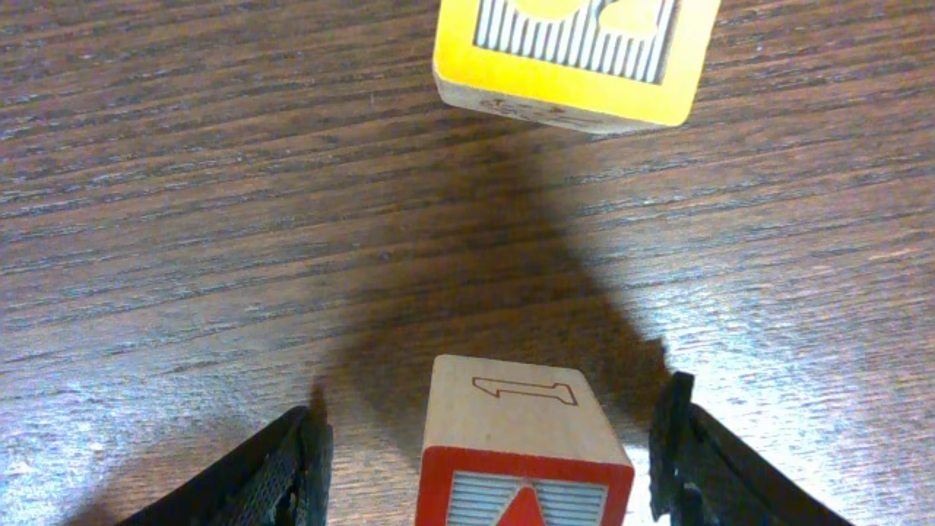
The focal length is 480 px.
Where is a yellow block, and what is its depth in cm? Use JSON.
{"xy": [576, 53], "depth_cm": 5.2}
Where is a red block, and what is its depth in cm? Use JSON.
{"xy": [528, 437], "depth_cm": 7.0}
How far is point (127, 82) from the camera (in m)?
0.08
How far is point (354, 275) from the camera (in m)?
0.09
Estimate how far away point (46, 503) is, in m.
0.10
